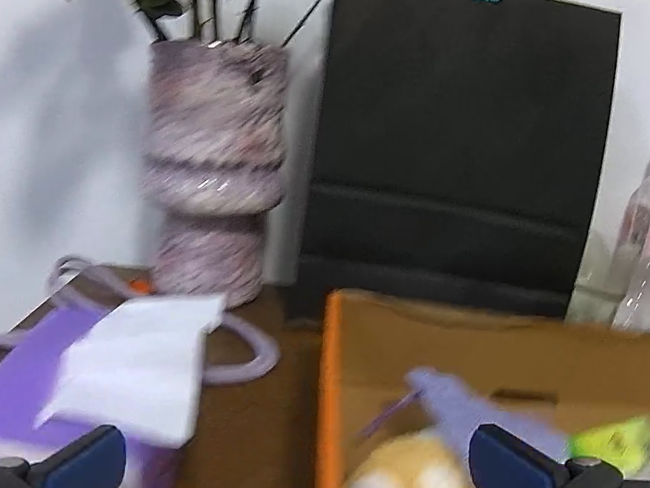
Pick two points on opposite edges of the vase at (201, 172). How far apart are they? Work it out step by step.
True size ~ 12.4 cm
Edges: (143, 169), (281, 177)
Size in pixels = sqrt((281 - 143)**2 + (177 - 169)**2) = 138 px
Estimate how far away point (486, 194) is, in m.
0.44
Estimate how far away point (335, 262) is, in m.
0.47
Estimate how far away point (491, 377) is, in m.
0.40
